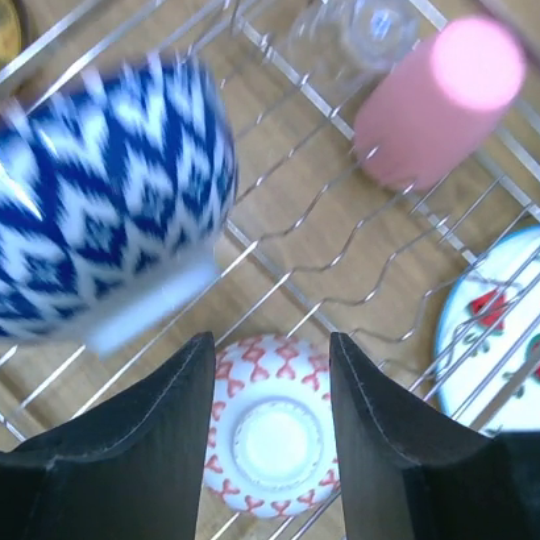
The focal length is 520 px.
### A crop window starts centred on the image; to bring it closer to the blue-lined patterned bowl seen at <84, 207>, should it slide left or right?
left

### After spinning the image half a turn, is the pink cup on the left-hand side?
yes

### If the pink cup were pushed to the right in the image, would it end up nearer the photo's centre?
no

